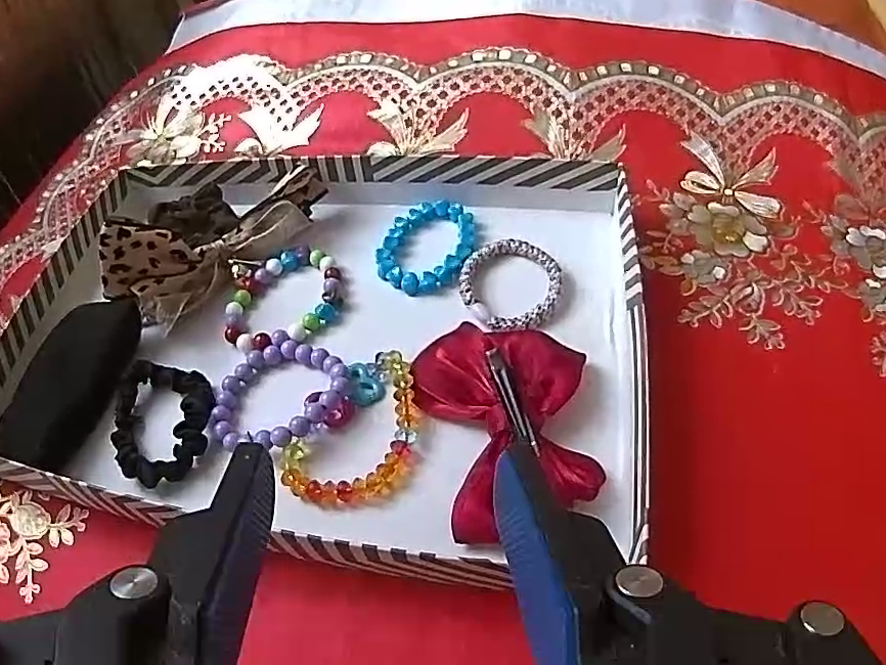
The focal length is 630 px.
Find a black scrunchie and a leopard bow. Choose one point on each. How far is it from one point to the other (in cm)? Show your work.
Black scrunchie: at (194, 391), depth: about 30.4 cm
Leopard bow: at (154, 262), depth: about 33.1 cm
Offset in the image plane: about 7.3 cm
Depth offset = 33.1 - 30.4 = 2.7 cm
Straight-line distance = sqrt(offset in the image plane^2 + depth offset^2) = sqrt(7.3^2 + 2.7^2) = 7.8 cm
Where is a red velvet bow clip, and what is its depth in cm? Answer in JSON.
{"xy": [450, 372], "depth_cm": 28.2}
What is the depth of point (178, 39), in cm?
57.2
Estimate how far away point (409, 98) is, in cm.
43.5
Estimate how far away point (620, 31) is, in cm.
40.9
